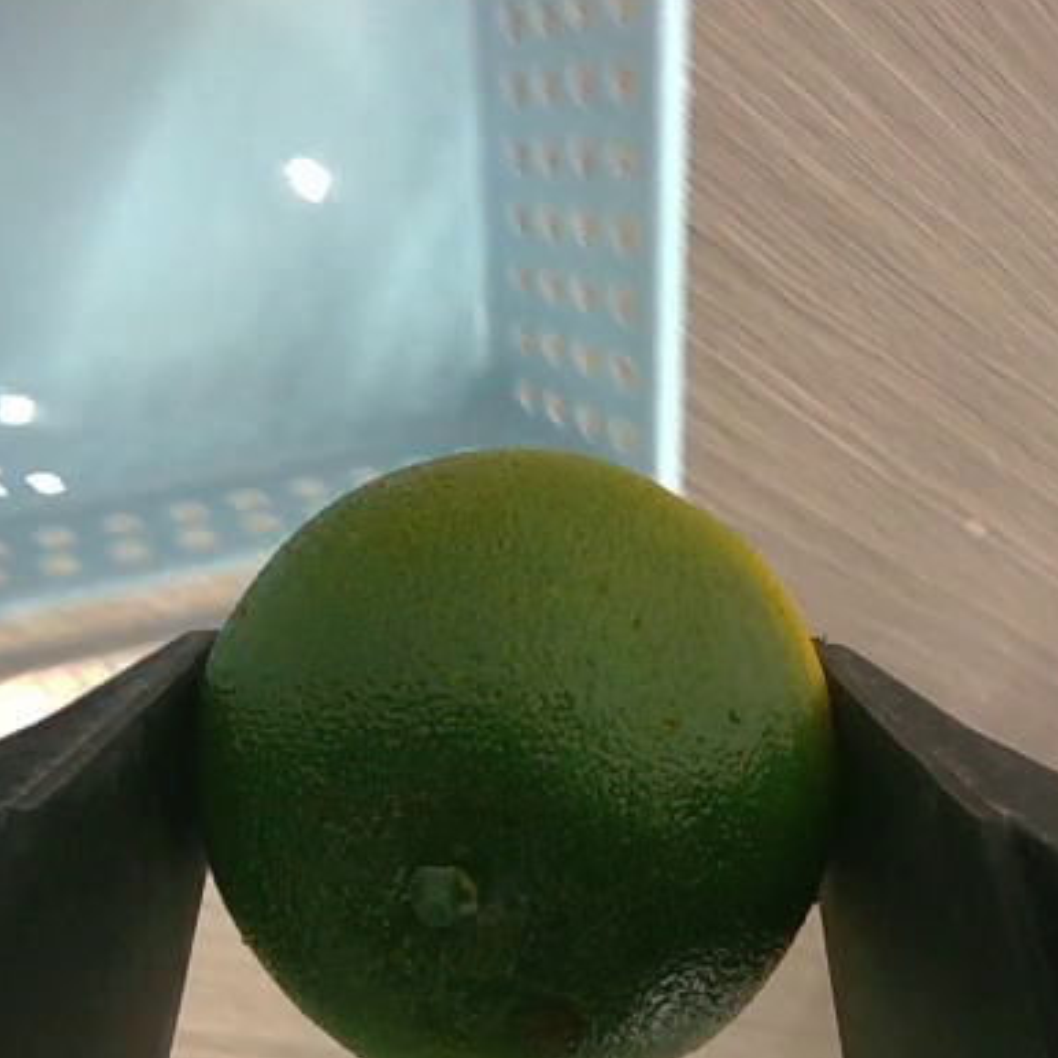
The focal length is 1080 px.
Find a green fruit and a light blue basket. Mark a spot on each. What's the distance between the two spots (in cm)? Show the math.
Green fruit: at (516, 716), depth ≈ 10.3 cm
Light blue basket: at (78, 242), depth ≈ 24.3 cm
Offset across the image ≈ 13.1 cm
Depth offset = 24.3 - 10.3 = 14.0 cm
Total distance = sqrt(offset across the image^2 + depth offset^2) = sqrt(13.1^2 + 14.0^2) = 19.2 cm
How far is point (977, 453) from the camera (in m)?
0.385
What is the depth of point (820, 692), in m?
0.121
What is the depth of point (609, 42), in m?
0.228
